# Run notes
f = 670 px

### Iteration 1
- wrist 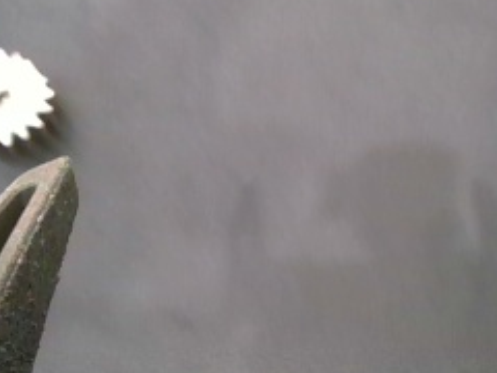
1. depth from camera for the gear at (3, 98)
31.3 cm.

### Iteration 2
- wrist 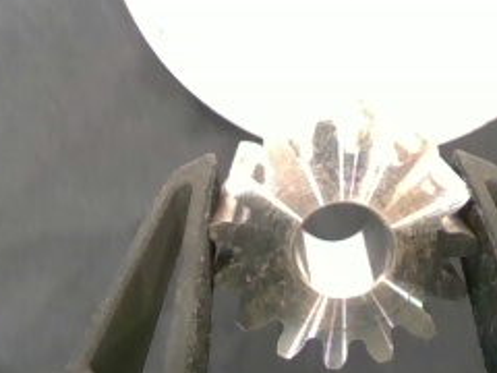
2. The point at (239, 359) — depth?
21.4 cm.
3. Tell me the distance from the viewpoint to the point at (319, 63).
18.6 cm.
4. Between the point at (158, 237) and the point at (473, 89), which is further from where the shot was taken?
The point at (473, 89).

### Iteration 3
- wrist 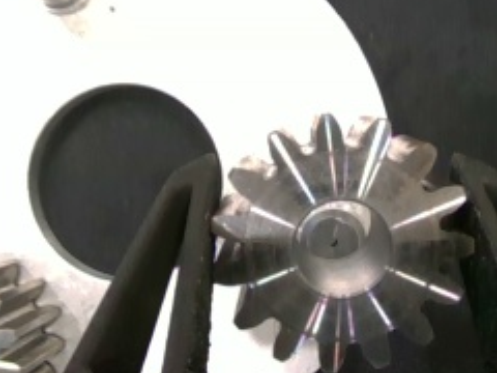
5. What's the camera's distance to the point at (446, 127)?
17.4 cm.
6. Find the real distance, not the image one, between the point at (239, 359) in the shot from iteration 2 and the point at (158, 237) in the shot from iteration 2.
12.6 cm.
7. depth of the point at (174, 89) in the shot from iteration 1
32.9 cm.
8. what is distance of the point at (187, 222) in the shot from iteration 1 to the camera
29.9 cm.
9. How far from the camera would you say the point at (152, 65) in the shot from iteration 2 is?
20.1 cm.
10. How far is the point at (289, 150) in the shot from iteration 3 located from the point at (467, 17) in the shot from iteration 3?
9.2 cm.
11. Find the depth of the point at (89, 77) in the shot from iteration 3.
17.6 cm.
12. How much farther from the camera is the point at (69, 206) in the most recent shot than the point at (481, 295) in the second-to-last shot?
8.3 cm.
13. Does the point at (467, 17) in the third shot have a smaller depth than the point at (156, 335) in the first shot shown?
Yes.
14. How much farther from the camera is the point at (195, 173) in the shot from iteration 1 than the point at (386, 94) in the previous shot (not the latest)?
12.3 cm.
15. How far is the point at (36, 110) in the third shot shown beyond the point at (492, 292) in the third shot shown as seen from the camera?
8.3 cm.
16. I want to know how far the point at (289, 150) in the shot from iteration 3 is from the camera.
10.6 cm.
